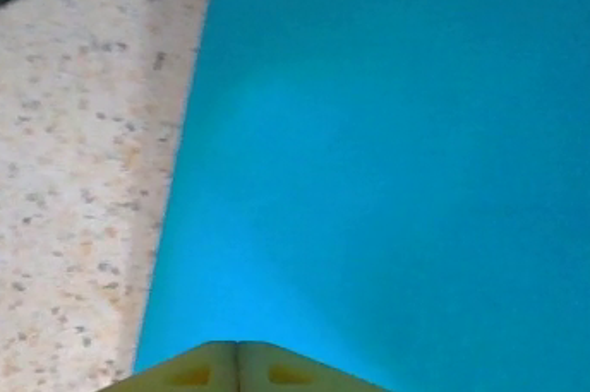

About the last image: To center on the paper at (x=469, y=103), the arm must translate right.
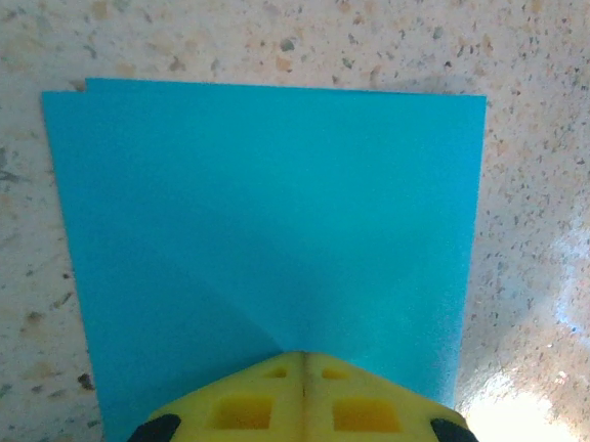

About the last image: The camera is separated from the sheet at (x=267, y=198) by 81 mm.
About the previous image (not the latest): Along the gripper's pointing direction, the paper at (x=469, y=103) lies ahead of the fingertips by 29 mm.
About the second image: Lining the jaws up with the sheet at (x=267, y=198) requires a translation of 7 mm to the left and 41 mm up.
